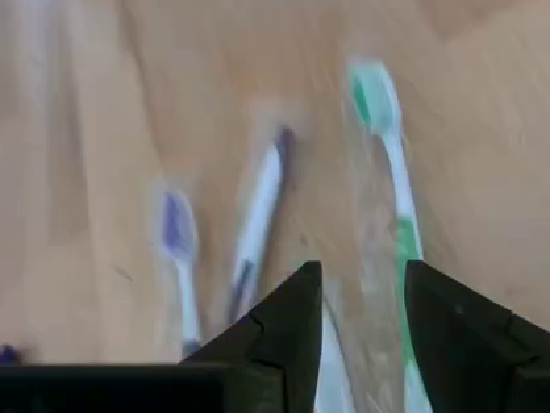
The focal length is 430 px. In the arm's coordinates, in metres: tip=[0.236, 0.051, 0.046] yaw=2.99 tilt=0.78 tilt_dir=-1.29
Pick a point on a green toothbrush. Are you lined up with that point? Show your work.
Green toothbrush: at (408, 245)
Where the gripper would land if lowered straight down: (400, 296)
Offset right in the image ≈ 0.004 m
Offset up in the image ≈ 0.018 m
Image right, in the arm's axes = (cos(yaw), sin(yaw)) = (cos(2.99), sin(2.99)) = (-0.989, 0.151)
Image up, in the arm's axes = (-sin(yaw), cos(yaw)) = (-0.151, -0.989)
Move = offset right × image right + offset up × image up = 0.004 × (-0.989, 0.151) + 0.018 × (-0.151, -0.989) = (-0.007, -0.017) m
Goal = tip + move = (0.236, 0.051) + (-0.007, -0.017) = (0.229, 0.034) m
Distance to move = √((-0.007)² + (-0.017)²) = 0.018 m
Lined up (within 0.02 m)? 0.018 < 0.02, so yes
